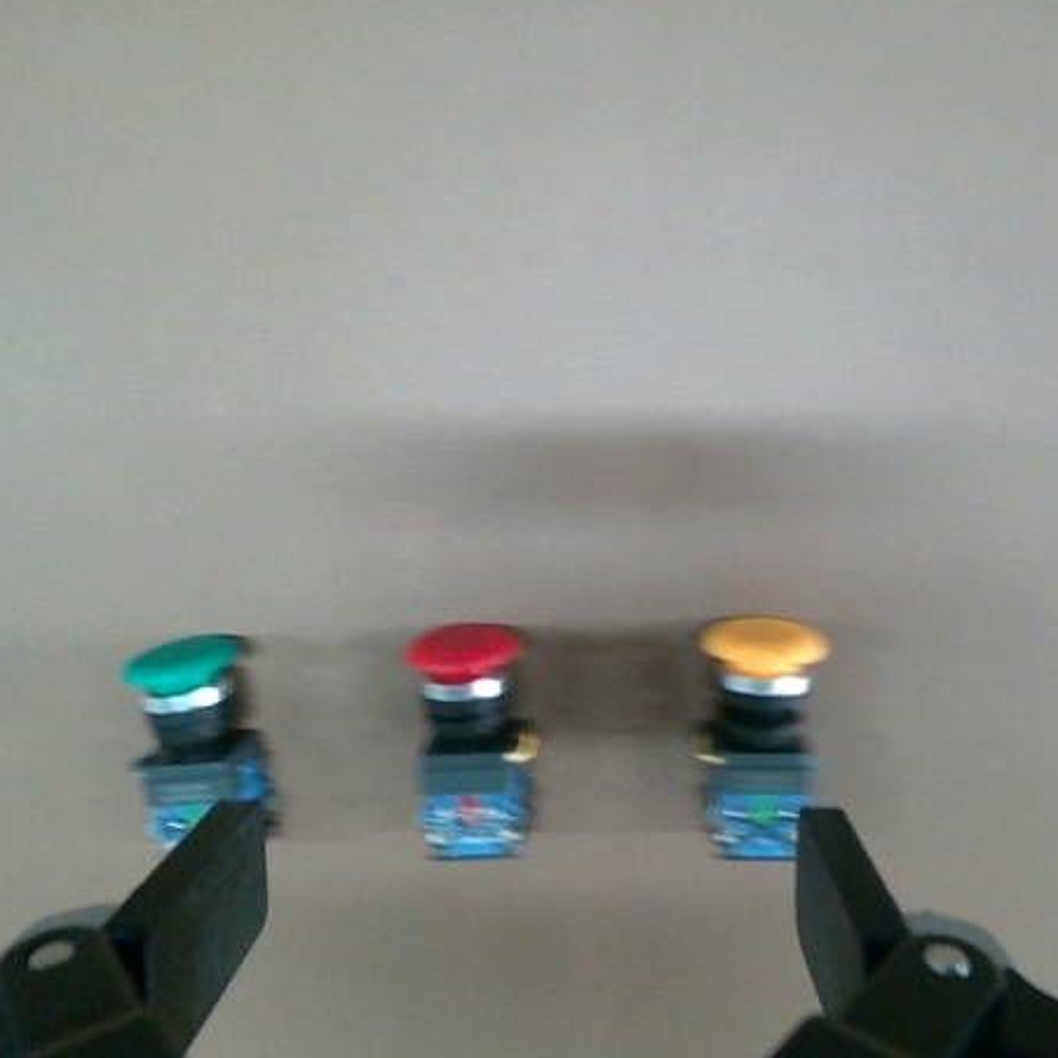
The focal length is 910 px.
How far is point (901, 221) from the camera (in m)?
0.316
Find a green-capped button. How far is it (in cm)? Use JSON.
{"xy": [174, 669], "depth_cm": 31.2}
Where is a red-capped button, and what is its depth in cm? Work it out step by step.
Location: (460, 653)
Edge pixels: (404, 654), (517, 654)
Size in pixels = 517 - 404 = 113 px
Actual size ≈ 3.9 cm
Distance = focal length * actual size / size in pixels = 910 * 3.9 / 113 = 31.4 cm
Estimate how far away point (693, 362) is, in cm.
32.4
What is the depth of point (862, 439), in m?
0.325
